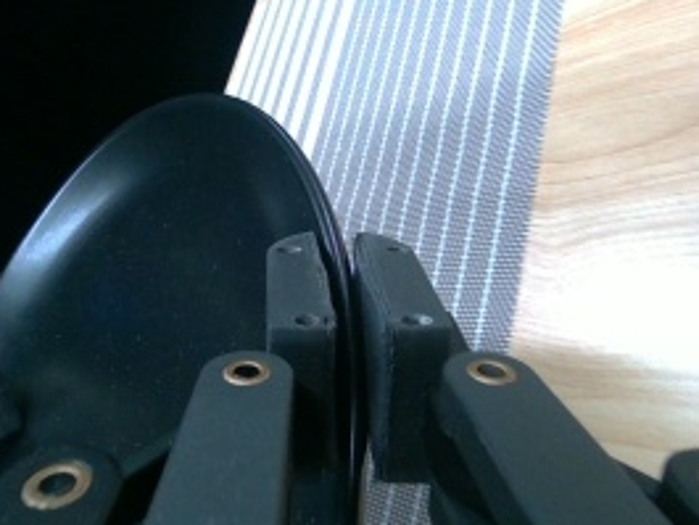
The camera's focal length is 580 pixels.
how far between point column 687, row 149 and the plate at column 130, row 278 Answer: A string stretched from point column 687, row 149 to the plate at column 130, row 278 would measure 7.2 in.
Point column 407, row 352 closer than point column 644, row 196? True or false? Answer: True.
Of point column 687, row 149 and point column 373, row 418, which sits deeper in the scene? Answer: Seen from the camera, of point column 687, row 149 and point column 373, row 418 the further one is point column 687, row 149.
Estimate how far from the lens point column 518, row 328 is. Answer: Point column 518, row 328 appears at a camera distance of 8.0 in.
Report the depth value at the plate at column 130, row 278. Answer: The plate at column 130, row 278 sits 7.7 in from the camera.
